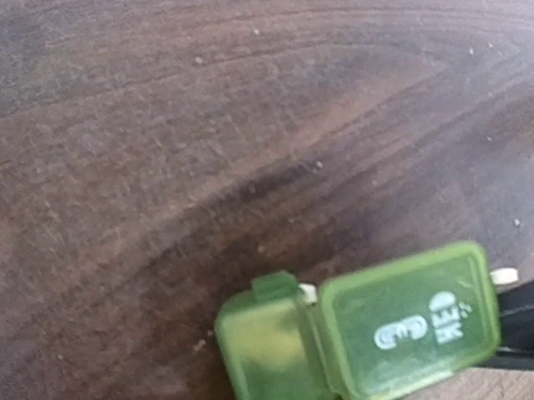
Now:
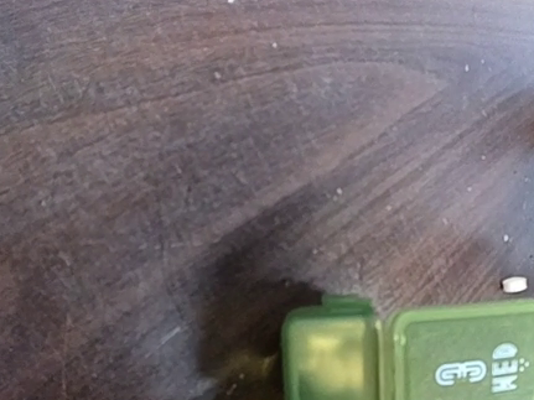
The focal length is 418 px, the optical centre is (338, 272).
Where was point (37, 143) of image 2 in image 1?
[37, 120]
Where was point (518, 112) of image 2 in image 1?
[533, 96]
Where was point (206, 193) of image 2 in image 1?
[183, 163]
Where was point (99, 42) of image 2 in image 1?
[92, 36]
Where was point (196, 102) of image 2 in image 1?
[177, 83]
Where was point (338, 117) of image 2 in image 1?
[321, 95]
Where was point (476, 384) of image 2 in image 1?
[420, 340]
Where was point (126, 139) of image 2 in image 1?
[112, 116]
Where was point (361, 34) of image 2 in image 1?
[349, 19]
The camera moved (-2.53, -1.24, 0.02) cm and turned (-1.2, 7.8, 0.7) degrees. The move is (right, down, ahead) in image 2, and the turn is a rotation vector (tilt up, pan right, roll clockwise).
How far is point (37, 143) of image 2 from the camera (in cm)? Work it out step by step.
Same point in image 1: (37, 120)
Lens distortion: too large to triangulate
Depth ≈ 7.5 cm
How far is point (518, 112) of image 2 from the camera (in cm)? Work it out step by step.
Same point in image 1: (533, 96)
Lens distortion: too large to triangulate
Depth ≈ 22.6 cm
